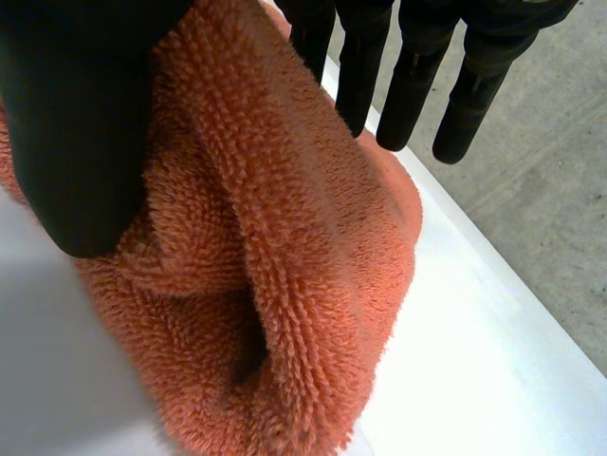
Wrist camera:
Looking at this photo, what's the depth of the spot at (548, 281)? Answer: approx. 55.4 centimetres
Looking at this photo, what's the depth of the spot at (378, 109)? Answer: approx. 73.3 centimetres
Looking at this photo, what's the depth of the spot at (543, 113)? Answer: approx. 56.8 centimetres
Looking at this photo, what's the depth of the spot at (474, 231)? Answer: approx. 57.2 centimetres
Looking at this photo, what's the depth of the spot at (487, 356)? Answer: approx. 25.0 centimetres
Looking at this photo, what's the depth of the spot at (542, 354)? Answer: approx. 35.1 centimetres
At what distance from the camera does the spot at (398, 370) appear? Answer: approx. 17.2 centimetres
